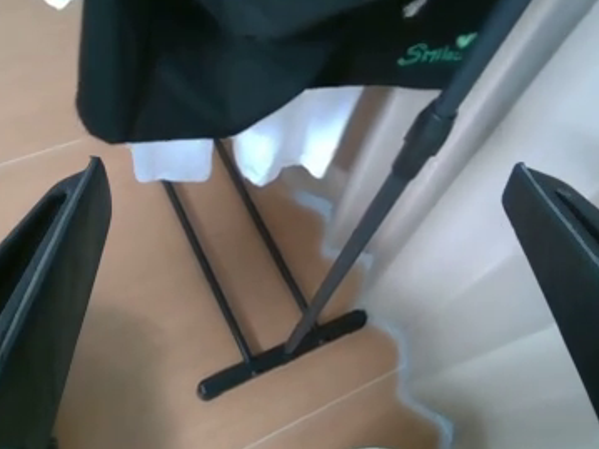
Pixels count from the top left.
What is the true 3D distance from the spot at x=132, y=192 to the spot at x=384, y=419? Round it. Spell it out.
seventy-five centimetres
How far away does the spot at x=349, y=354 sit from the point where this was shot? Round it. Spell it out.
one hundred eighteen centimetres
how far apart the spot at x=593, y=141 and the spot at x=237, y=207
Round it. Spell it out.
eighty-one centimetres
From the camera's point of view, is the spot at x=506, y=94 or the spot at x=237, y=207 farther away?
the spot at x=237, y=207
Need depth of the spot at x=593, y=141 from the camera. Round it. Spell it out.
sixty-four centimetres
